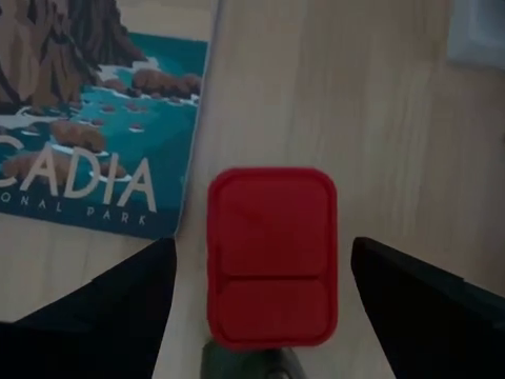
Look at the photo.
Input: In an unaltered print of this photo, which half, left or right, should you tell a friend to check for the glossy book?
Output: left
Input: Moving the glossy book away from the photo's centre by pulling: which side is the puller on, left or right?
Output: left
